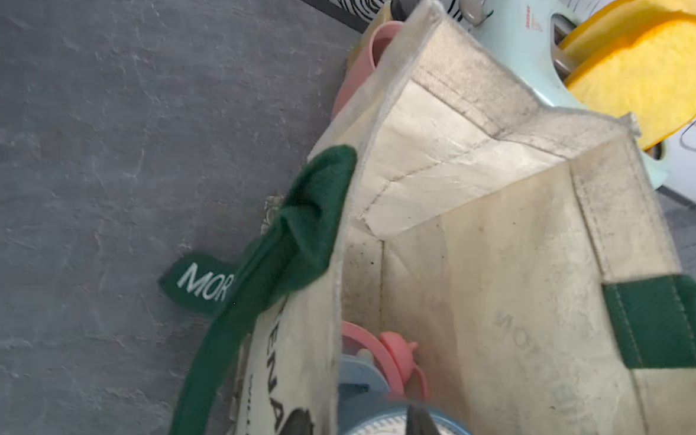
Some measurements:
Pick the farther one: point x=570, y=155 or point x=427, y=302.
A) point x=427, y=302 B) point x=570, y=155
-> A
Identify the one closer to the camera: point x=417, y=103 or point x=574, y=395.
A) point x=417, y=103 B) point x=574, y=395
-> A
Depth check: is point x=520, y=233 in front of point x=417, y=122 from the camera's point of view?
A) Yes B) No
-> B
Check whether the distance from the camera to point x=537, y=340 exceeds 10 cm.
A) No B) Yes
-> B
